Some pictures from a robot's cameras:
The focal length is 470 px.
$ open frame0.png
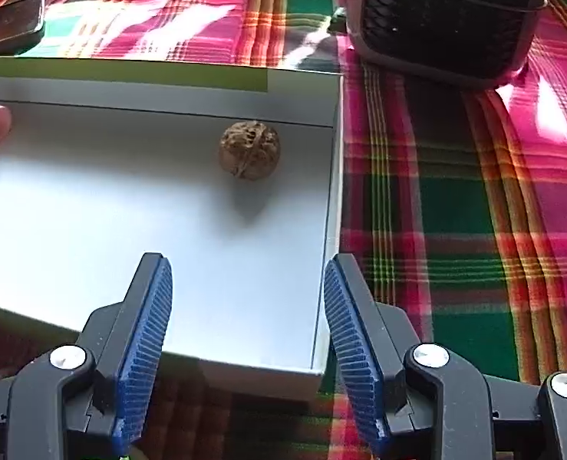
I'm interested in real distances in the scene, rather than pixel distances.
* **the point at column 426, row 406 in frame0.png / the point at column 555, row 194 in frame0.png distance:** 8 inches
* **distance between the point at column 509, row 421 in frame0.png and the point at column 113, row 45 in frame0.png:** 12 inches
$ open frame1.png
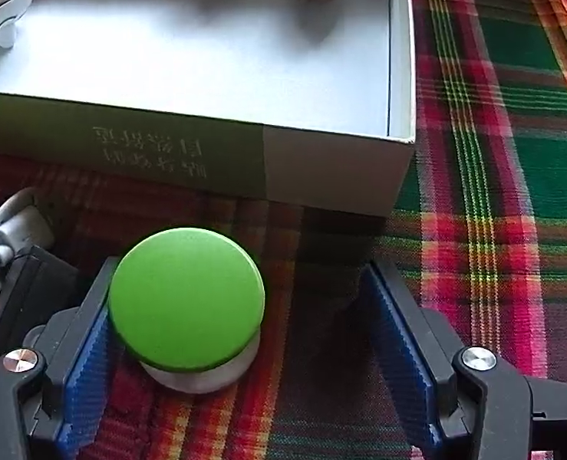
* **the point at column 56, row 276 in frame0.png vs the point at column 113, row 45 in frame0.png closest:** the point at column 56, row 276 in frame0.png
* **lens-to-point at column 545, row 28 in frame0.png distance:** 13 inches
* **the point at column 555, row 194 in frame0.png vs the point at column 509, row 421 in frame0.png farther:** the point at column 555, row 194 in frame0.png
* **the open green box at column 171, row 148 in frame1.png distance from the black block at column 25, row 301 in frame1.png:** 2 inches
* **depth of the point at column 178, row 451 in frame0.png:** 6 inches
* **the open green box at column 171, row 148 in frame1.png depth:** 5 inches
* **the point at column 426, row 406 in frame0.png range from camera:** 3 inches
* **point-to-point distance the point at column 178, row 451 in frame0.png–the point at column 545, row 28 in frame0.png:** 16 inches
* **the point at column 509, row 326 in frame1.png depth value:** 5 inches
